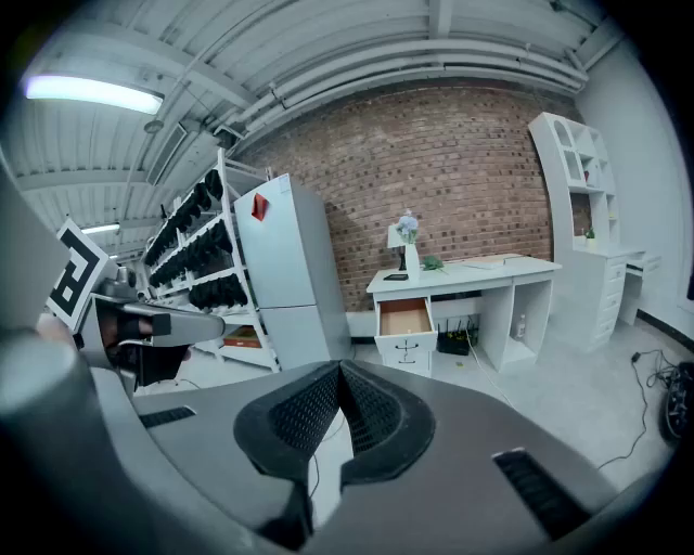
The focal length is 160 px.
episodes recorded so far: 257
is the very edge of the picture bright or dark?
dark, especially in the corners

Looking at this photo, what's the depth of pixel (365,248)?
Roughly 1459 millimetres

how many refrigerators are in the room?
just one

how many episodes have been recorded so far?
257 episodes have been recorded so far.

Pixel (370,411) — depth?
Roughly 73 millimetres

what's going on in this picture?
a gripper is in the foreground of a room with white furniture, a fridge, a shelving rack and a brick wall.

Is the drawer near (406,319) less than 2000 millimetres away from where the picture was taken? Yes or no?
Yes

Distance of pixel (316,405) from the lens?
Roughly 78 millimetres

